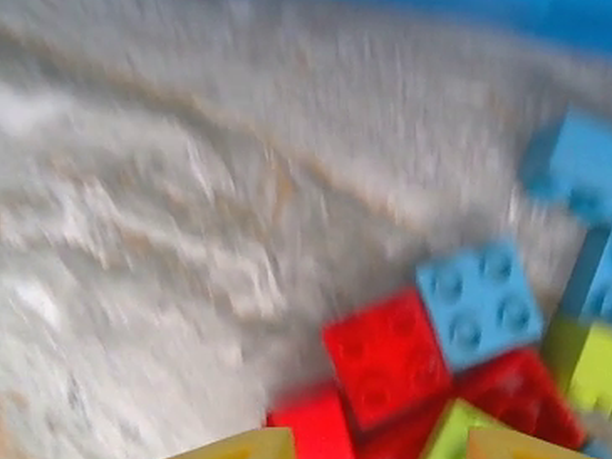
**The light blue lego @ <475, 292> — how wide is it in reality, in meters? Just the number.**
0.032

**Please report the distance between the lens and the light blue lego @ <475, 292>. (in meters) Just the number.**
0.202

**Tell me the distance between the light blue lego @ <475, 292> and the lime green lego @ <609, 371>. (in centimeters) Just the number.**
4.5

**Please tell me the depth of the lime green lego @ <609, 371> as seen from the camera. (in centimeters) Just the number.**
19.2

